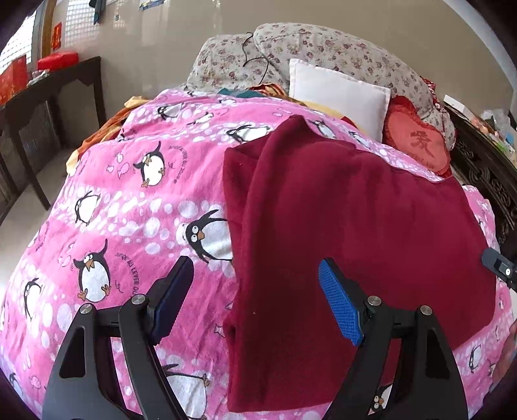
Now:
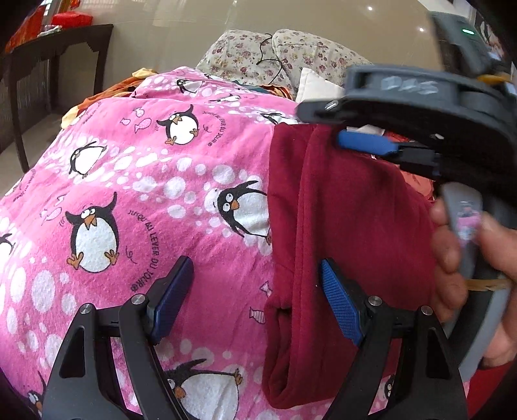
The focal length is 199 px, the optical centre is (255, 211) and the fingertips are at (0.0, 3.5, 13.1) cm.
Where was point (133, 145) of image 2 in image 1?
[120, 190]
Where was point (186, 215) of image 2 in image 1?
[160, 250]
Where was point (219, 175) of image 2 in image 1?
[184, 210]
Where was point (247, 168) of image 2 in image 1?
[208, 198]
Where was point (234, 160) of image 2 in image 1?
[194, 194]
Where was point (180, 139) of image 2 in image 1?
[152, 180]
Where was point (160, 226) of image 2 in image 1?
[138, 262]
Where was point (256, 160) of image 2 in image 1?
[215, 188]
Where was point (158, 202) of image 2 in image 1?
[138, 242]
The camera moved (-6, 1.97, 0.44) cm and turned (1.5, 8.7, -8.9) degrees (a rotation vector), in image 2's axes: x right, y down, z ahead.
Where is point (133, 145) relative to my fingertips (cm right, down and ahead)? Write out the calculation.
In image 1: (120, 190)
Lens distortion: too large to triangulate
Estimated depth ≈ 16.3 cm
Right of the camera ≈ -12.1 cm
Down from the camera ≈ -6.5 cm
Offset = (right, down, depth) - fingertips = (-12.1, -6.5, 16.3) - (0.0, 3.5, 13.1) = (-12.1, -10.0, 3.2) cm
Would closing now pinch that exact spot? no
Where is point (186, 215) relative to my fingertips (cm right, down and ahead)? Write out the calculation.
In image 1: (160, 250)
Lens distortion: too large to triangulate
Estimated depth ≈ 13.6 cm
Right of the camera ≈ -4.9 cm
Down from the camera ≈ 0.3 cm
Offset = (right, down, depth) - fingertips = (-4.9, 0.3, 13.6) - (0.0, 3.5, 13.1) = (-4.9, -3.2, 0.5) cm
Would closing now pinch that exact spot? no
